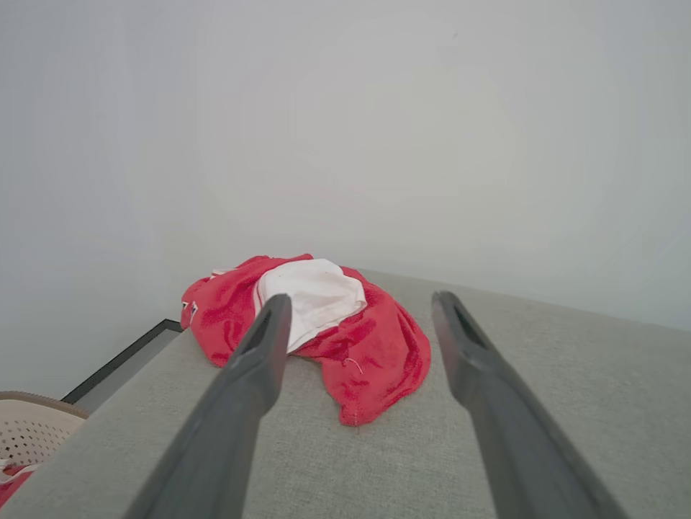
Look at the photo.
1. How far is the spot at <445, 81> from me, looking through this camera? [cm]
54.1
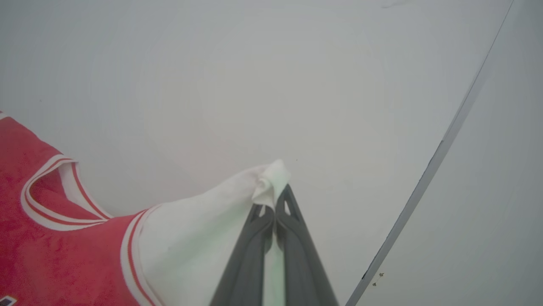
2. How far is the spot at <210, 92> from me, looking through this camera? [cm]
40.5
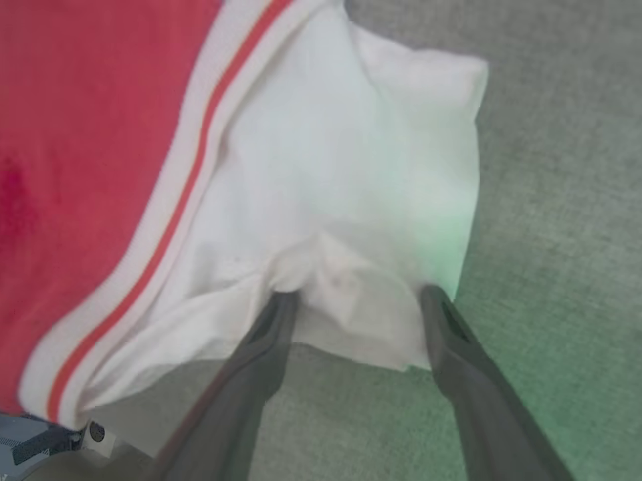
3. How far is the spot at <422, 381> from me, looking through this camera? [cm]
9.8
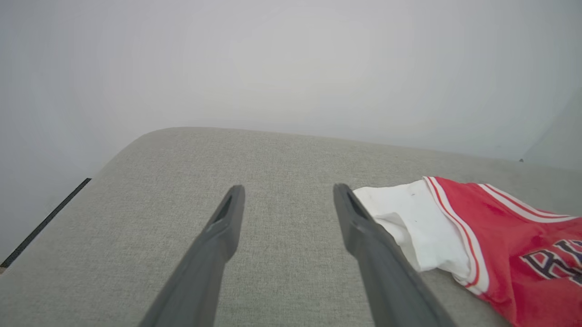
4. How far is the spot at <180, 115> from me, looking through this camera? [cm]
55.4
